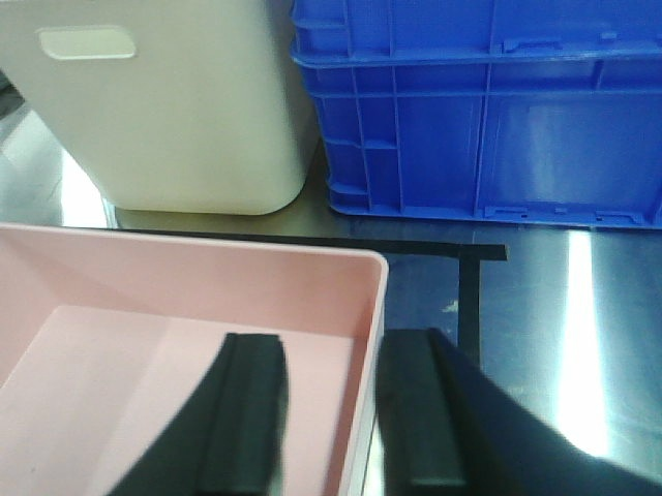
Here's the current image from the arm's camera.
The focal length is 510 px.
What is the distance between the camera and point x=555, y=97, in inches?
approximately 14.0 inches
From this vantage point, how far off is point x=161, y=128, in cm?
approximately 42.3 centimeters
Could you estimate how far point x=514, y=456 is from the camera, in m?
approximately 0.068 meters
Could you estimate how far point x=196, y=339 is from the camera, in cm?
approximately 41.3 centimeters
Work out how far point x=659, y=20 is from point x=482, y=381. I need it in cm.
approximately 30.1 centimeters
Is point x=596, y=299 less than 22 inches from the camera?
yes
